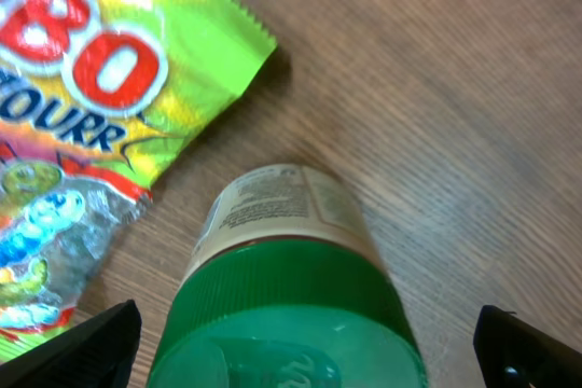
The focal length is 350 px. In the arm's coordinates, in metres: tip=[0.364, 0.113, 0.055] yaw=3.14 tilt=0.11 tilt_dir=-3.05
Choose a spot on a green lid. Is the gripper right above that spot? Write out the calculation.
Green lid: at (285, 273)
Going straight down, the gripper lands at: (306, 321)
Error right in the image ≈ -0.005 m
Error up in the image ≈ 0.023 m
Image right, in the arm's axes = (cos(yaw), sin(yaw)) = (cos(3.14), sin(3.14)) = (-1.000, 0.002)
Image up, in the arm's axes = (-sin(yaw), cos(yaw)) = (-0.002, -1.000)
Move = error right · image right + error up · image up = -0.005 · (-1.000, 0.002) + 0.023 · (-0.002, -1.000) = (0.005, -0.023) m
Goal = tip + move = (0.364, 0.113) + (0.005, -0.023) = (0.369, 0.090) m
Distance to move = √(0.005² + (-0.023)²) = 0.024 m
Lined up (within 0.02 m)? 0.024 ≥ 0.02, so no
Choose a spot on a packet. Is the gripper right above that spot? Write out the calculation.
Packet: at (102, 77)
Going straight down, the gripper lands at: (306, 321)
Error right in the image ≈ -0.052 m
Error up in the image ≈ 0.060 m
Image right, in the arm's axes = (cos(yaw), sin(yaw)) = (cos(3.14), sin(3.14)) = (-1.000, 0.002)
Image up, in the arm's axes = (-sin(yaw), cos(yaw)) = (-0.002, -1.000)
Move = error right · image right + error up · image up = -0.052 · (-1.000, 0.002) + 0.060 · (-0.002, -1.000) = (0.052, -0.060) m
Goal = tip + move = (0.364, 0.113) + (0.052, -0.060) = (0.416, 0.053) m
Distance to move = √(0.052² + (-0.060)²) = 0.079 m
Lined up (within 0.02 m)? 0.079 ≥ 0.02, so no
